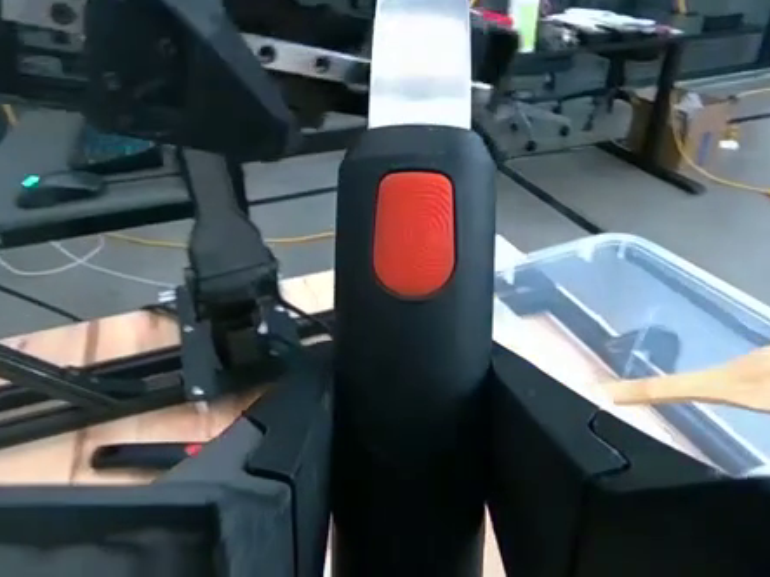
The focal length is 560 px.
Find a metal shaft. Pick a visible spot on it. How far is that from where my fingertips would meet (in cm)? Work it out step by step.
Where the fingertips would meet: pixel (409, 360), depth ≈ 10.9 cm
Metal shaft: pixel (418, 30), depth ≈ 10.5 cm
Ahead = object depth - fingertip depth = 10.5 - 10.9 = -0.4 cm
Right of the fingertips ≈ 0.1 cm
Down from the fingertips ≈ -6.2 cm
Straight-line distance = √(ahead² + right² + down²) = √((-0.4)² + 0.1² + (-6.2)²) = 6.2 cm
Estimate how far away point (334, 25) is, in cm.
20.7
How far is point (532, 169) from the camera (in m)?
3.186
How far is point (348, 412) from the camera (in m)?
0.090
